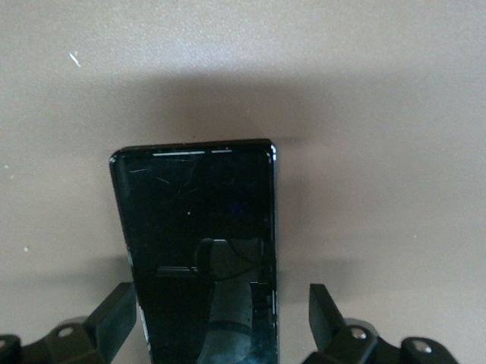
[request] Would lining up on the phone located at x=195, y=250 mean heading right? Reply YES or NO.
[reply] NO
